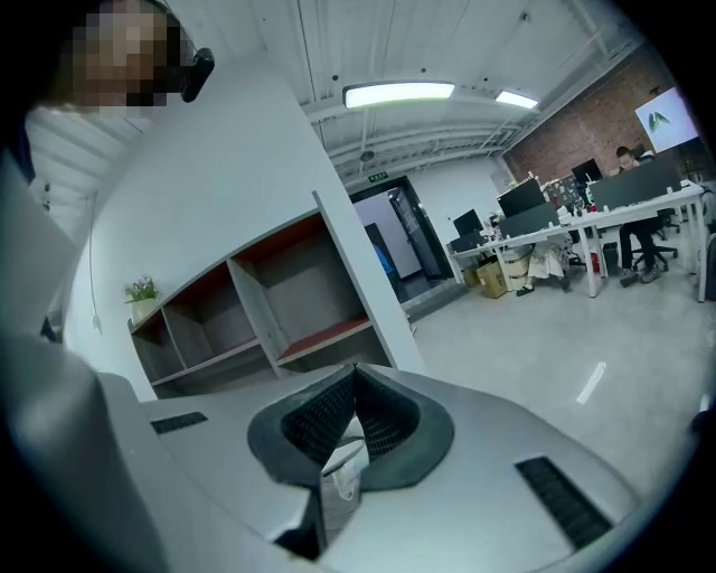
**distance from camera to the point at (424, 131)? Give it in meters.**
2.044 m

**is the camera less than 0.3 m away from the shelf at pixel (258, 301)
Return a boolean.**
false

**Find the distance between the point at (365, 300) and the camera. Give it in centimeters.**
36.1 cm

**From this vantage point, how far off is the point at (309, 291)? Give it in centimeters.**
48.1 cm

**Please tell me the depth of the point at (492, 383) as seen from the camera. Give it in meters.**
0.983 m

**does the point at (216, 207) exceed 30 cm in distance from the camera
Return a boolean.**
true

